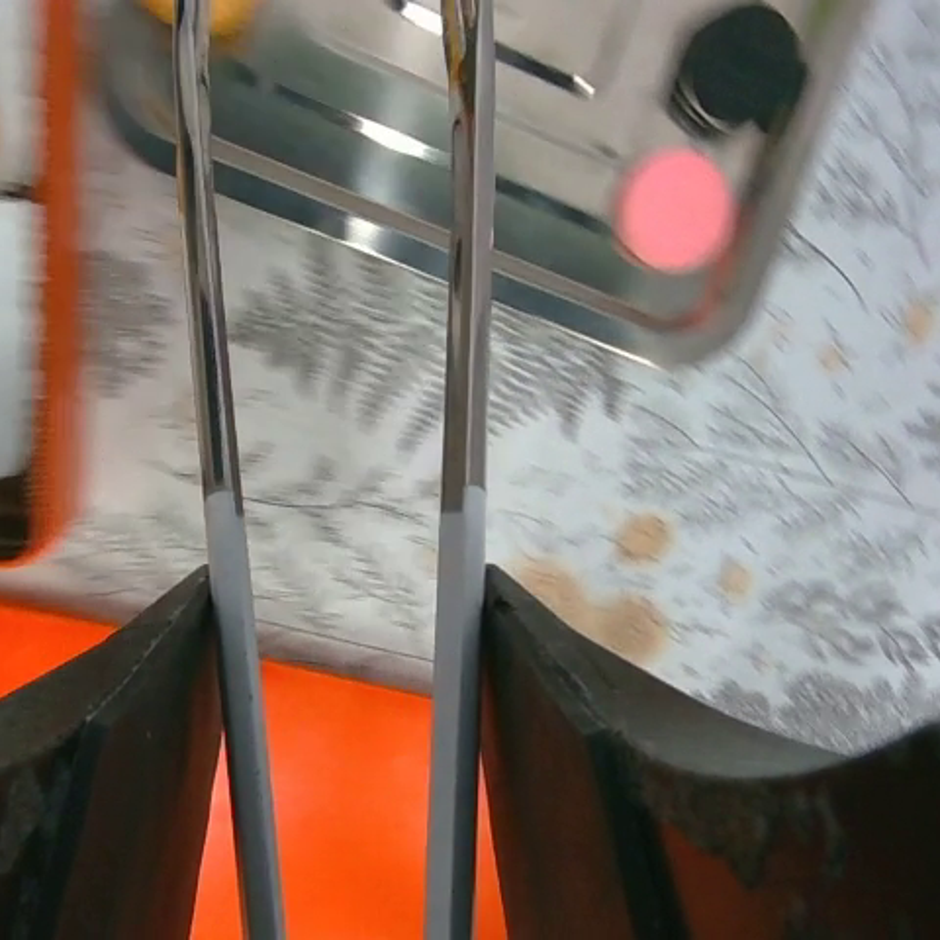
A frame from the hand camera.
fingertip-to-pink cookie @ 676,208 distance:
24.1 cm
